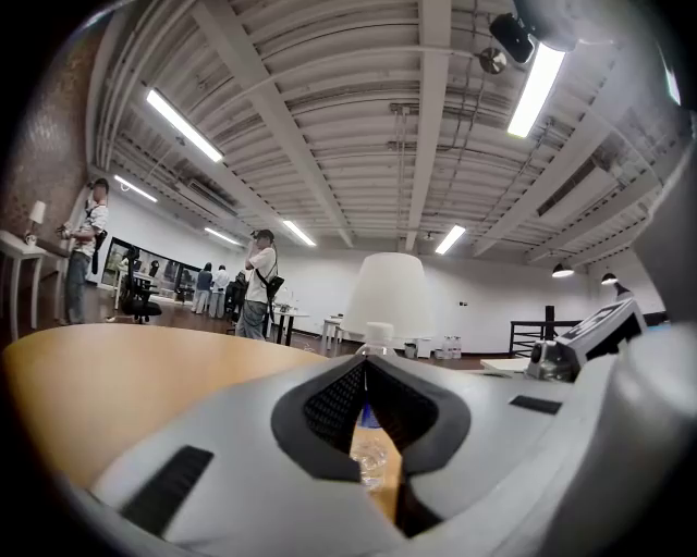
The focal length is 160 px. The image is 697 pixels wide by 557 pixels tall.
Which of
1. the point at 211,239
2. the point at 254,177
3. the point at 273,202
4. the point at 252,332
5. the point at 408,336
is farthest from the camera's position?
the point at 211,239

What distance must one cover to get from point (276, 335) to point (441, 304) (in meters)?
3.886

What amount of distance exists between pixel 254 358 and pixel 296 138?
216.2 cm

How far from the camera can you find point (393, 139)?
1580mm

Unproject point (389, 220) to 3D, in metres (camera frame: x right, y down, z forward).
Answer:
(0.611, -1.138, 3.335)

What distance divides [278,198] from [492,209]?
13.253 ft

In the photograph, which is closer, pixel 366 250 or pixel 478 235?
pixel 478 235

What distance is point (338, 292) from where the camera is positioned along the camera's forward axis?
415.0cm

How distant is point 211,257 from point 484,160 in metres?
6.353

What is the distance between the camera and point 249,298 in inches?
57.65

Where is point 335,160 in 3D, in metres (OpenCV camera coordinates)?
(-0.336, -1.572, 1.986)

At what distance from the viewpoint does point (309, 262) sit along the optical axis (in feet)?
14.537

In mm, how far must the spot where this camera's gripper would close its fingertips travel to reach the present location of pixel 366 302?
199

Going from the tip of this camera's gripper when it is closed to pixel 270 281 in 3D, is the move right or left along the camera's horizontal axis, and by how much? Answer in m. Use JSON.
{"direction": "left", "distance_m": 0.921}

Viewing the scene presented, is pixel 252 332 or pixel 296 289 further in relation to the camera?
pixel 296 289

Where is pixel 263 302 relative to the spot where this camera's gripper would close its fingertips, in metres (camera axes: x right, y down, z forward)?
(-0.988, 0.238, 1.391)

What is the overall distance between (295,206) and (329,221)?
846mm

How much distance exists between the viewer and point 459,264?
372.2cm

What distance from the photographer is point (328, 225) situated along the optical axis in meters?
3.839

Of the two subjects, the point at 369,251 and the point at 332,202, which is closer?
the point at 332,202

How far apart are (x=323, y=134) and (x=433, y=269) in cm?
352.7

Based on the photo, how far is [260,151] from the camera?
1807mm

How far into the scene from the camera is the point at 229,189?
88.74 inches

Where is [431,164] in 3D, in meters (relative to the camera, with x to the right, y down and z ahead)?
(0.781, -1.201, 1.521)

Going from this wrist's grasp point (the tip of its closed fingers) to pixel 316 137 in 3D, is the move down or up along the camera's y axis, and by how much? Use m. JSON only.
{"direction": "up", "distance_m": 1.729}

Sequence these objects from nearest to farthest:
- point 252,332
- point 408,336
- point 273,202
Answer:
point 408,336 < point 252,332 < point 273,202

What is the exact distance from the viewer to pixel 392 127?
1.430 metres
